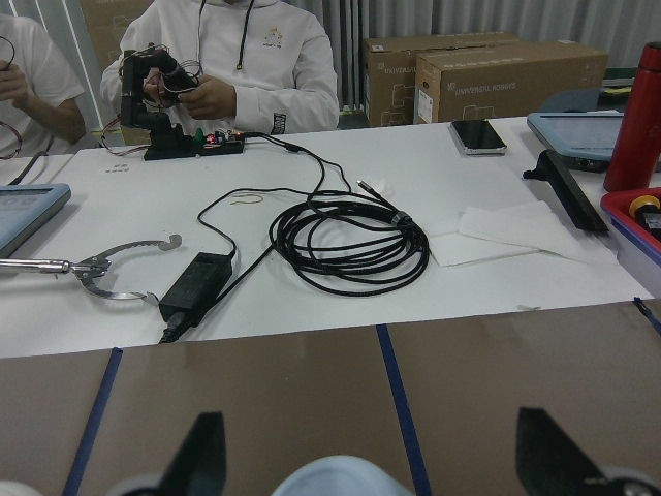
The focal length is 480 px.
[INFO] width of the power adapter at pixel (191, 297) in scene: 55 millimeters.
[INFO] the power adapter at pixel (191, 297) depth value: 558 millimeters.
